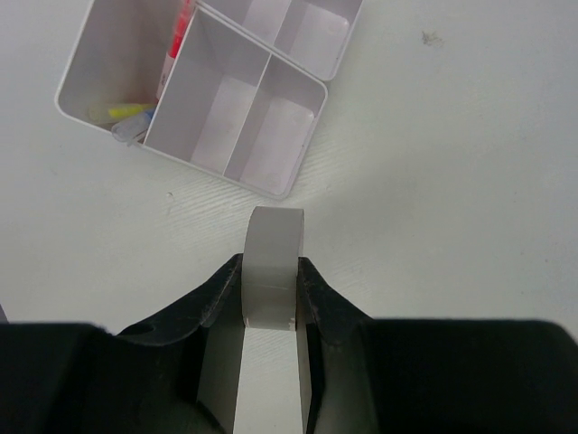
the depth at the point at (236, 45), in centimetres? Around 24.6 centimetres.
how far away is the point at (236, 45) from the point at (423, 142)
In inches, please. Best guess: 7.8 inches.
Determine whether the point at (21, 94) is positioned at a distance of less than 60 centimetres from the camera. Yes.
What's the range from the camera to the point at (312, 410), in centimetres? The camera is 7.3 centimetres from the point at (312, 410).
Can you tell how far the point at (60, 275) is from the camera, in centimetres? That's 34.0 centimetres.
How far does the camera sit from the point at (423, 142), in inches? Depth: 13.4 inches.
